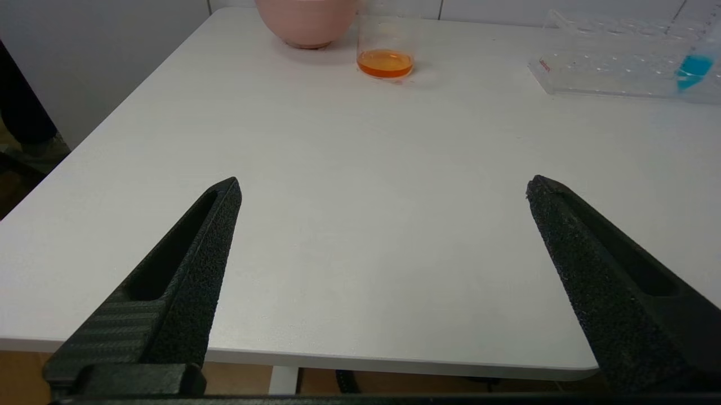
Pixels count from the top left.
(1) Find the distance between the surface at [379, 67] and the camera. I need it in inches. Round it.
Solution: 18 in
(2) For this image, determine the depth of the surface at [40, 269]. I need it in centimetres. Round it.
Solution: 24 cm
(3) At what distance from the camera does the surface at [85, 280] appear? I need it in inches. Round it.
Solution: 9 in
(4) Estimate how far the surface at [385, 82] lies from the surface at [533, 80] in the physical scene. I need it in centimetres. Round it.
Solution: 19 cm
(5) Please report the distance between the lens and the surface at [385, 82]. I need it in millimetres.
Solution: 442 mm
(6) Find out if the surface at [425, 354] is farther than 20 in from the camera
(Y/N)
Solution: N
